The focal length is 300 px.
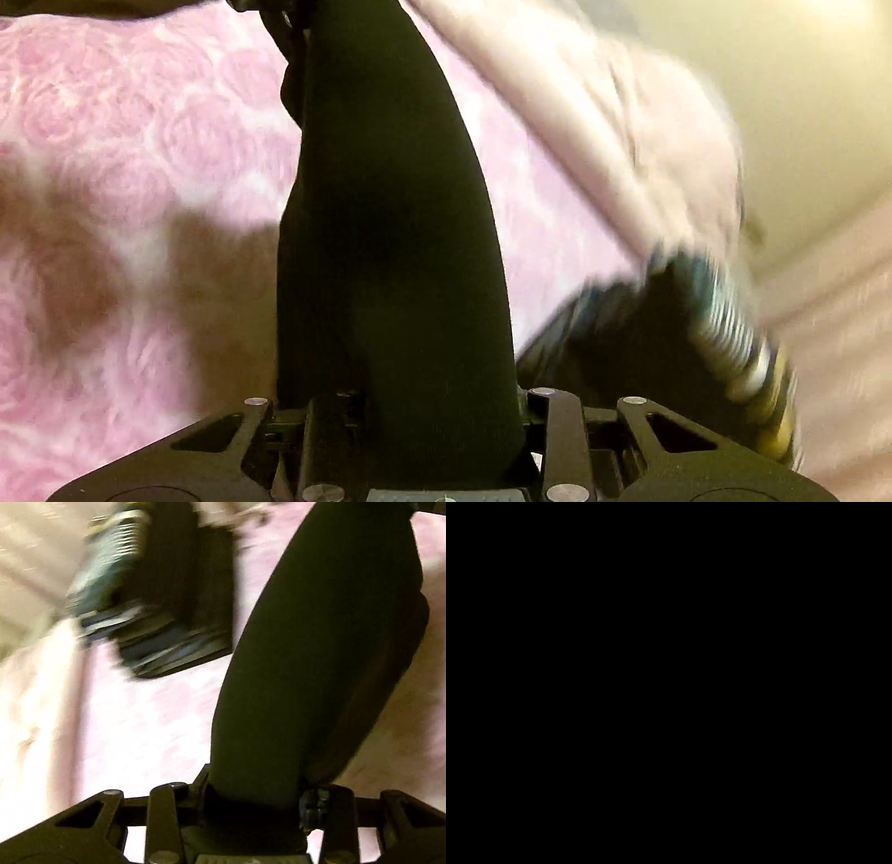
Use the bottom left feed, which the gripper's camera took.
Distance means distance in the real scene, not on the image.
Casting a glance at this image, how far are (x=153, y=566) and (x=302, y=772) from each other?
441 millimetres

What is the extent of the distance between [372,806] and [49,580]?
186.6cm

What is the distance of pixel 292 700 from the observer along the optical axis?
0.339 feet

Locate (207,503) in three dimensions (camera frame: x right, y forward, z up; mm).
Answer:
(-96, 1196, 822)

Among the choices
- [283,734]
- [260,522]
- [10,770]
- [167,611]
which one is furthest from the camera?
[10,770]

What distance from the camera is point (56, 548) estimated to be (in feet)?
4.282

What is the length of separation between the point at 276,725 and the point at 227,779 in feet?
0.092

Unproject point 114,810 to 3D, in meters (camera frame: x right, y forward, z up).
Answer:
(-0.035, 0.084, -0.039)

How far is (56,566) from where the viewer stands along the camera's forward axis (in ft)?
4.579

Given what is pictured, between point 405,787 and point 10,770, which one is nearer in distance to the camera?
point 405,787

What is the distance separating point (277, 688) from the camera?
104 millimetres

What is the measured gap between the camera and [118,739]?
0.666 meters

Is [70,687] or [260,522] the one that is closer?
[260,522]

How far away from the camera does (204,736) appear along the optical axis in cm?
50.8

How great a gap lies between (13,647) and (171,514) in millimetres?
1890

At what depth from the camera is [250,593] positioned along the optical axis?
561 mm

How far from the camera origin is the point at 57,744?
73.5cm

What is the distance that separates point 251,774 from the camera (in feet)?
0.348

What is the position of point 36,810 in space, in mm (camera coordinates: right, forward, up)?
(-525, 649, -330)

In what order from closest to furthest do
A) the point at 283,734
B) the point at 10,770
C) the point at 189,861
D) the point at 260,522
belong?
the point at 189,861 < the point at 283,734 < the point at 260,522 < the point at 10,770

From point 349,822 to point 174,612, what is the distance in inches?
17.80

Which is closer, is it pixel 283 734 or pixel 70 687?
pixel 283 734

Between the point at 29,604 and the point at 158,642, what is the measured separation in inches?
63.96
